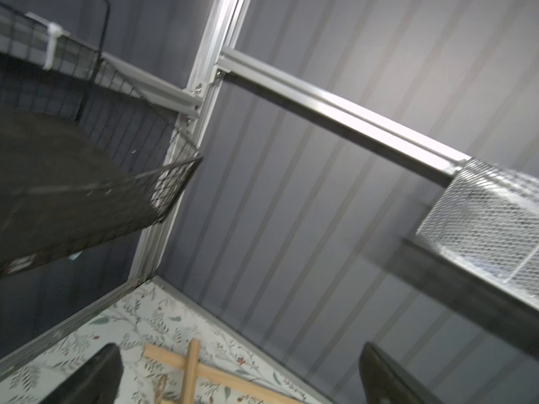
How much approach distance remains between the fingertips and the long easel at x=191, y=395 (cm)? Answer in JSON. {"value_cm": 13.5}
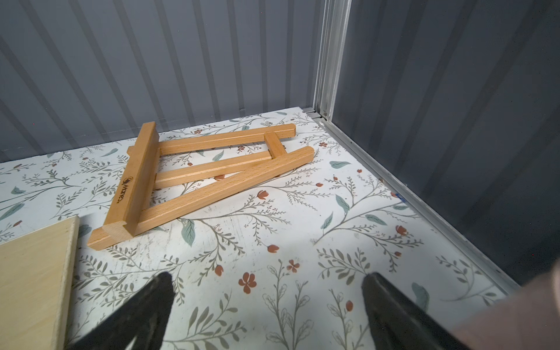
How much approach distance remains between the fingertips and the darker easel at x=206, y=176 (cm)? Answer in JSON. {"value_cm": 19.1}
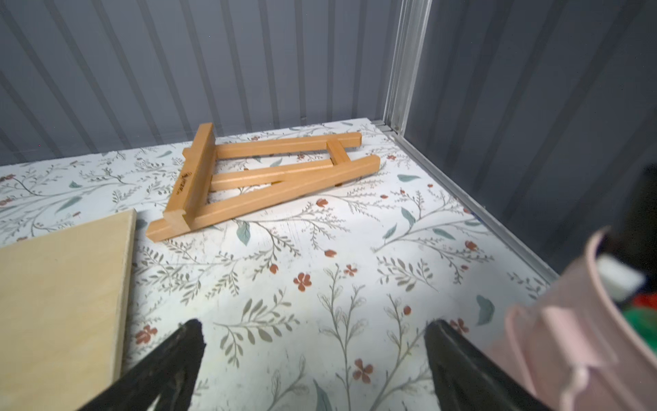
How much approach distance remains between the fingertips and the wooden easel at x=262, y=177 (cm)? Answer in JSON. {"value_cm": 23.3}
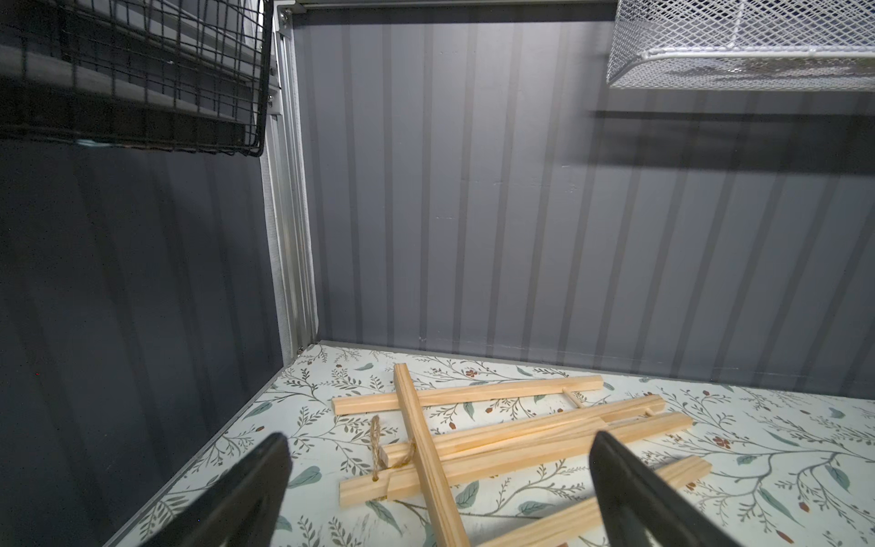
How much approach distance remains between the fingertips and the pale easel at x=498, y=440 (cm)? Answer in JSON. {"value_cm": 14.2}
